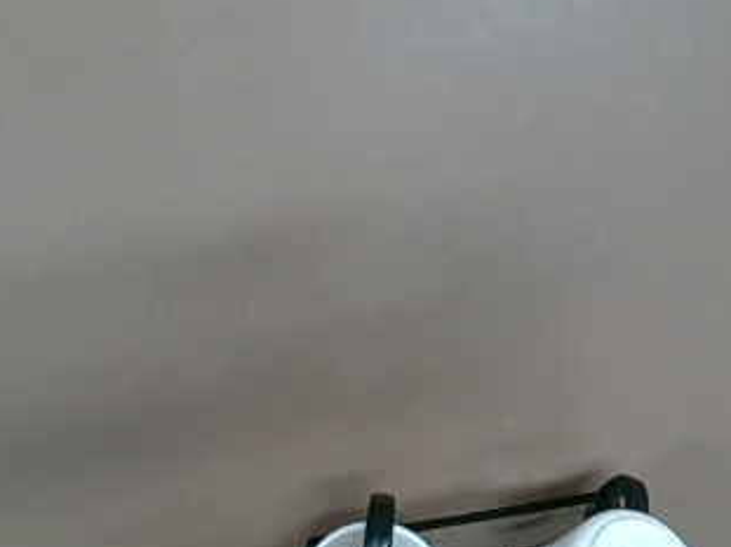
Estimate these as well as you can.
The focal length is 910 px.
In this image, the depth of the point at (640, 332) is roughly 60.5 centimetres.
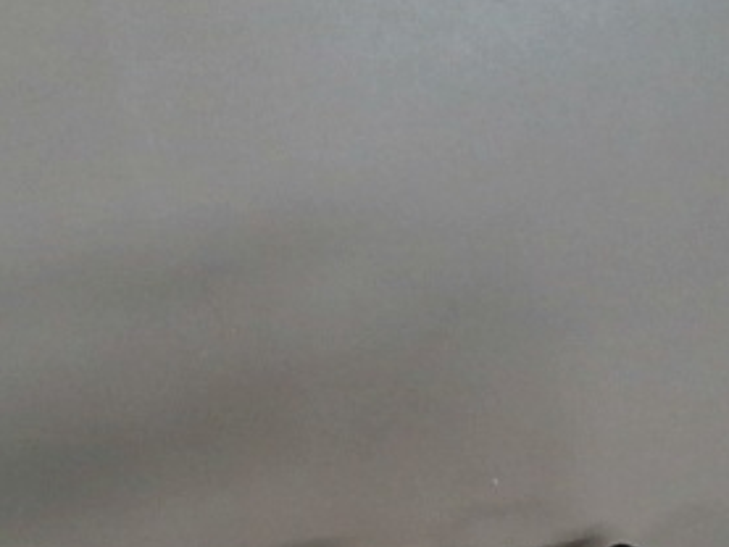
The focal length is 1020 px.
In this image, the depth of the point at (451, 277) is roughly 59.5 centimetres.
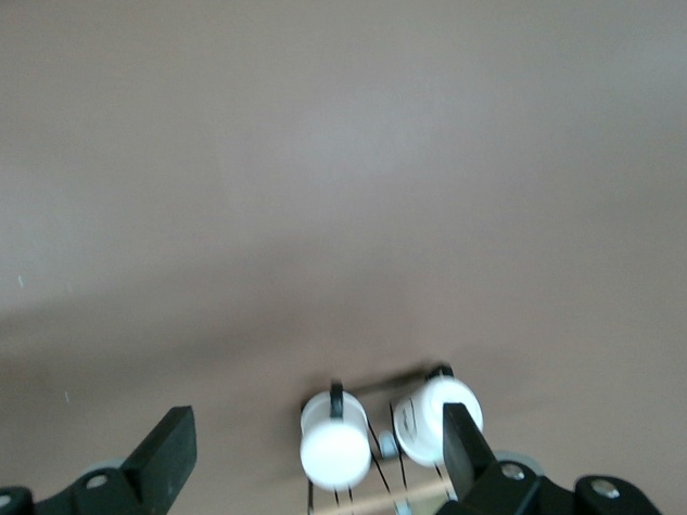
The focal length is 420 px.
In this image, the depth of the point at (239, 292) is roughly 62.4 centimetres.
